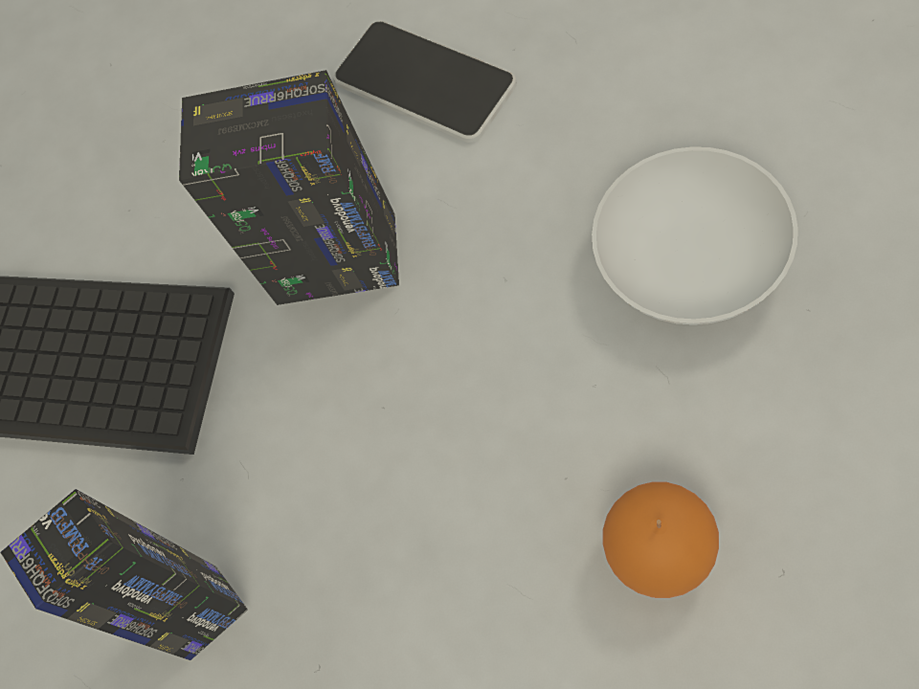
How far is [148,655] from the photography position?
2.376ft

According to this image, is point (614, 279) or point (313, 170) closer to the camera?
point (313, 170)

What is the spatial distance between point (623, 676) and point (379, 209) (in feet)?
1.17

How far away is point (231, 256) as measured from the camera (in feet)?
2.76

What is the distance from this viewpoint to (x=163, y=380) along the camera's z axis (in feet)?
2.59

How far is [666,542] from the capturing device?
62.6 centimetres

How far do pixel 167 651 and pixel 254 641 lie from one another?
5.9cm

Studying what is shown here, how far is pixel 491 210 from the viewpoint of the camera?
81.5 cm

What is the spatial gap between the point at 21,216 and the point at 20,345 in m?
0.13

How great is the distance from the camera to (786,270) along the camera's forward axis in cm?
70.7

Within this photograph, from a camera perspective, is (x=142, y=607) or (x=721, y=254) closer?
(x=142, y=607)

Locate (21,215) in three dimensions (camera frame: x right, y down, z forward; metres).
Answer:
(-0.366, -0.108, 0.900)

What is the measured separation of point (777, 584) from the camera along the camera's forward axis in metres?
0.67

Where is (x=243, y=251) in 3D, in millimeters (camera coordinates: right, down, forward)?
(-148, -64, 740)

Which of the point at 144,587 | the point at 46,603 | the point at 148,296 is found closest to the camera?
the point at 46,603

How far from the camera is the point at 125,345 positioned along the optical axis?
2.649ft

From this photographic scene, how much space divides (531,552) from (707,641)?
123mm
